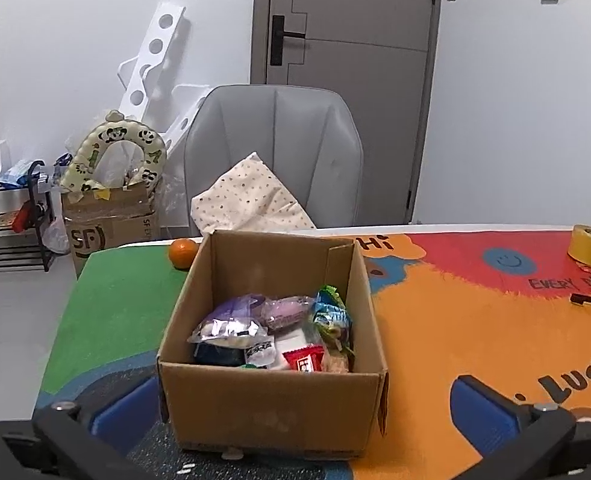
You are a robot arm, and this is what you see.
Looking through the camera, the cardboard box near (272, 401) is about 1.0 ft away.
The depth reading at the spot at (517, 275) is 2.1 ft.
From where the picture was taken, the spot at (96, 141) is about 5.1 ft away.
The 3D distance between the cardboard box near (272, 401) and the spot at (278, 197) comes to 3.0 ft.
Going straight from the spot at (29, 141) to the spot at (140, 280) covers 5.7 ft.
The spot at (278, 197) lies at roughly 3.9 ft from the camera.
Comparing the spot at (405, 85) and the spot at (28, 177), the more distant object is the spot at (405, 85).
